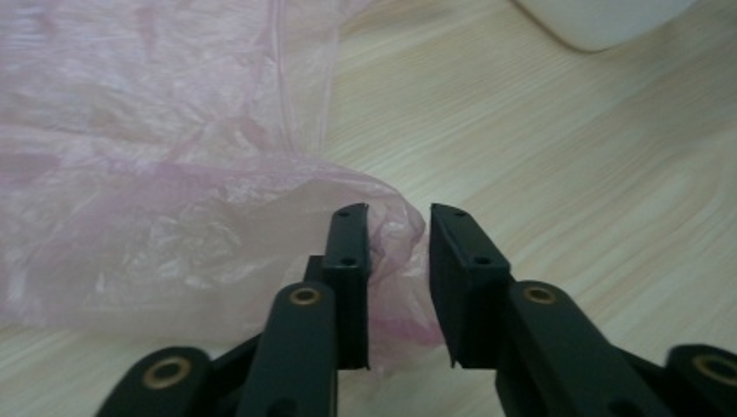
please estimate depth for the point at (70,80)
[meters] around 0.159 m
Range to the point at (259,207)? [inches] around 5.2 in
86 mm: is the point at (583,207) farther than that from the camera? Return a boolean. true
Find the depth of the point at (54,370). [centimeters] around 11.5 cm
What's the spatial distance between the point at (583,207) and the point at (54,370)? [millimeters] around 203 mm
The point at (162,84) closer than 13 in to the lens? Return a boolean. true
